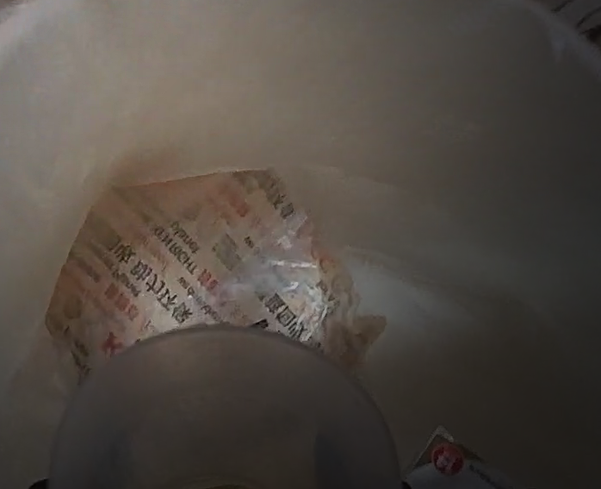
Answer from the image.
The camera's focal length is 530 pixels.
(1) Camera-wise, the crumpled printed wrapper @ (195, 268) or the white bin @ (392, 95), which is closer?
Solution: The white bin.
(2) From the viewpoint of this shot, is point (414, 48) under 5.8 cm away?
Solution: No.
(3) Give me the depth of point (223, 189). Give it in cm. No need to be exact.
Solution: 34 cm.
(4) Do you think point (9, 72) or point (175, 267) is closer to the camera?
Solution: Point (9, 72).
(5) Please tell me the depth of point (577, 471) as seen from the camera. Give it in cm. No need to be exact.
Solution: 18 cm.
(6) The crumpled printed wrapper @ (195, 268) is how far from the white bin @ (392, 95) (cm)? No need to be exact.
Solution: 24 cm.
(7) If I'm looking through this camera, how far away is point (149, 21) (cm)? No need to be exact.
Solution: 7 cm.
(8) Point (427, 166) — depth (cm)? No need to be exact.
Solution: 17 cm.
